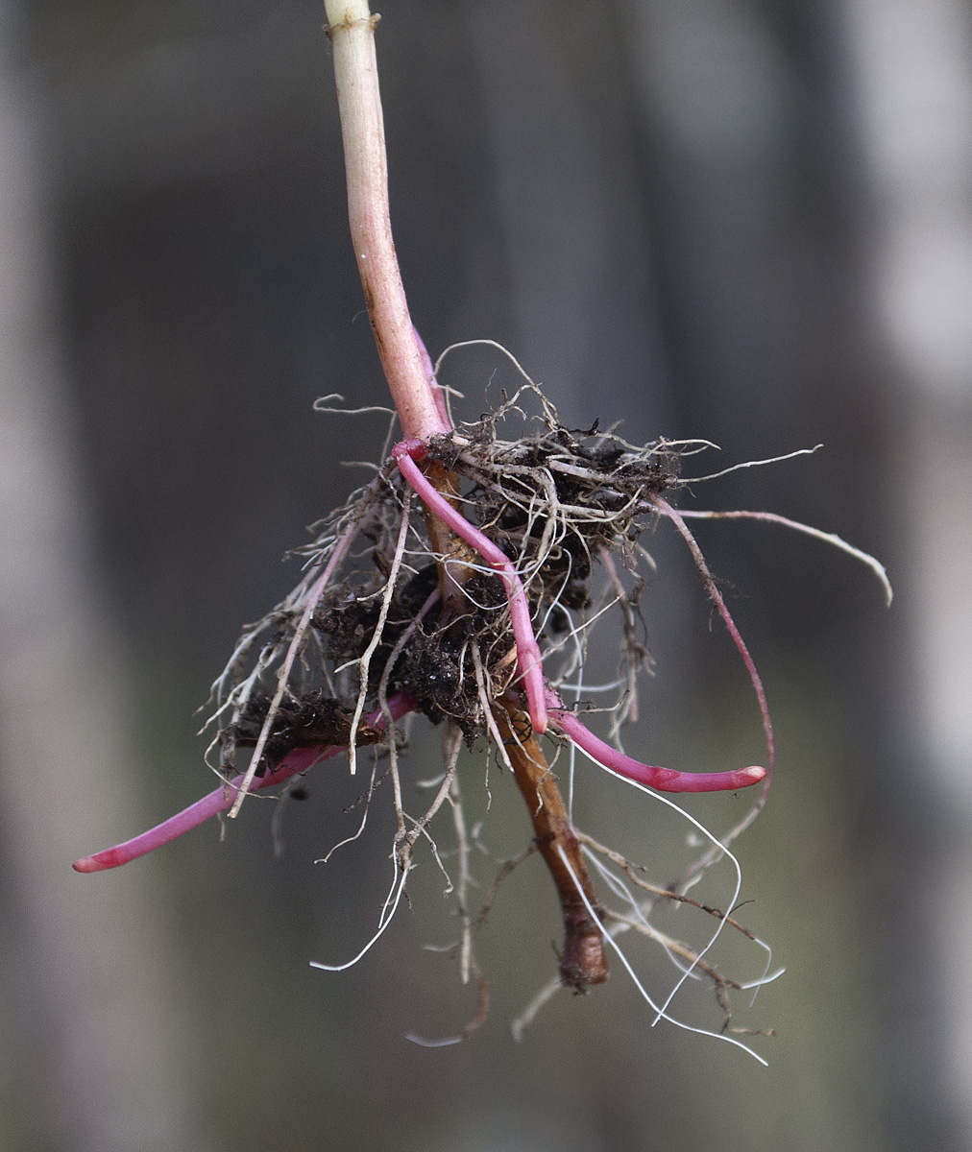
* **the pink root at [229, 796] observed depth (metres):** 0.08
